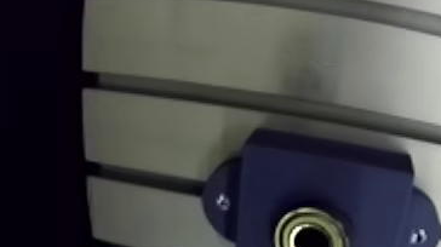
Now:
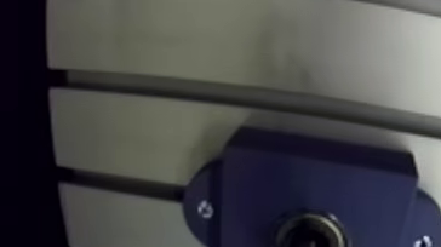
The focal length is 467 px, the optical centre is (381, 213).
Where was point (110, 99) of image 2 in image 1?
[140, 101]
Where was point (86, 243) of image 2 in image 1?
[109, 234]
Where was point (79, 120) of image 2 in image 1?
[109, 119]
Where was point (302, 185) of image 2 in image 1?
[313, 181]
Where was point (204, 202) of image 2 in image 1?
[222, 196]
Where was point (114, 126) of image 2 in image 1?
[142, 125]
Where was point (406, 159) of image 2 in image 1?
[404, 160]
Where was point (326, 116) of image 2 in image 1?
[335, 121]
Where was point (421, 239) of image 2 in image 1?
[417, 232]
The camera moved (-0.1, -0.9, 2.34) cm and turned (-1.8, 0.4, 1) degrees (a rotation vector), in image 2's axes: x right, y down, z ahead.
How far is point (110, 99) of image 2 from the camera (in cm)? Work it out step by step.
Match in image 1: (140, 101)
Lens distortion: too large to triangulate
Estimated depth ≈ 17.9 cm
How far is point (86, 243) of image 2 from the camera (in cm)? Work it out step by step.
Match in image 1: (109, 234)
Lens distortion: too large to triangulate
Estimated depth ≈ 21.4 cm
